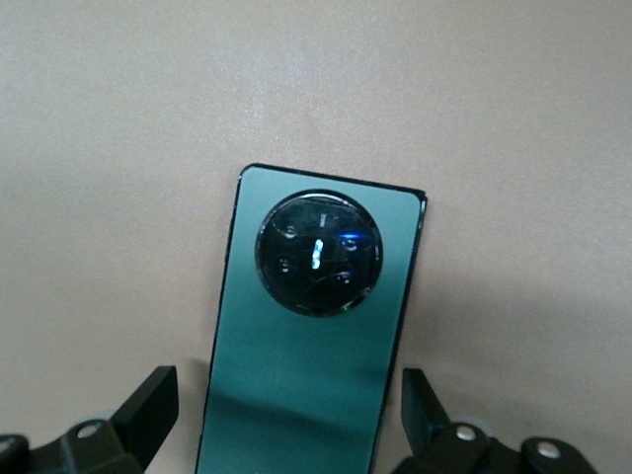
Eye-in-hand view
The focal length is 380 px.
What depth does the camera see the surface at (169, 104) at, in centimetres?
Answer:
16.0 centimetres
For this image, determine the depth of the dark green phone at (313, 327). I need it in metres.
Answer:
0.148 metres
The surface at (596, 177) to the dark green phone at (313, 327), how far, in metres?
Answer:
0.122 metres
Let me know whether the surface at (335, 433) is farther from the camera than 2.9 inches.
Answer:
yep
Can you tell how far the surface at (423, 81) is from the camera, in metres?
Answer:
0.149 metres
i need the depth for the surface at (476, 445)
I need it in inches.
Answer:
3.9 inches
